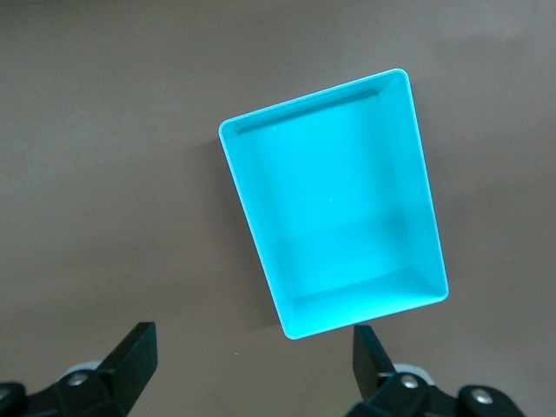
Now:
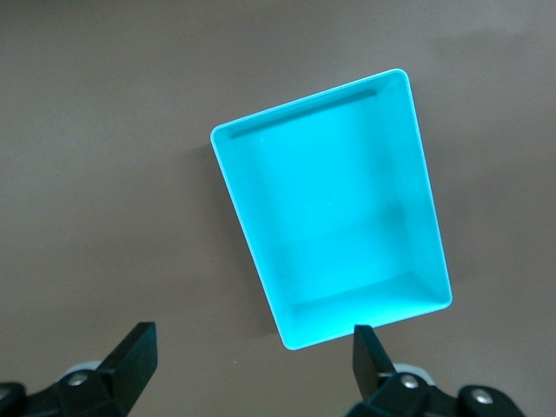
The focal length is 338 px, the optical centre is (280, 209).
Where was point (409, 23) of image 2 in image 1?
[411, 26]
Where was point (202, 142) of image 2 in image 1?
[210, 137]
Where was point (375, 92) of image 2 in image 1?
[377, 92]
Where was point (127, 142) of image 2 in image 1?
[137, 136]
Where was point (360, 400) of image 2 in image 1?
on the gripper
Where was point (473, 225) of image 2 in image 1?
[471, 222]
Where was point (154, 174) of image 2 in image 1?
[162, 167]
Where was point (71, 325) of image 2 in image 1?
[78, 314]
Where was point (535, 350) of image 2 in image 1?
[530, 346]
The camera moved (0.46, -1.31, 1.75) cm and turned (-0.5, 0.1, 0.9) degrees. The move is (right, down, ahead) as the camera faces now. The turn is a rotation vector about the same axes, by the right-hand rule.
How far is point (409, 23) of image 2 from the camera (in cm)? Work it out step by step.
In image 1: (411, 26)
Lens distortion: small
Without the rotation = (411, 26) rotated by (0.5, -0.1, -0.9) degrees = (408, 20)
Disparity in y = 20 - 23 = -3 px, too small to triangulate
Estimated depth ≈ 46.7 cm
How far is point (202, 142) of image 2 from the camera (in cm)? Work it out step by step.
In image 1: (210, 137)
Lens distortion: small
Without the rotation = (210, 137) rotated by (0.5, -0.1, -0.9) degrees = (208, 135)
Disparity in y = 135 - 142 = -7 px, too small to triangulate
Estimated depth ≈ 50.2 cm
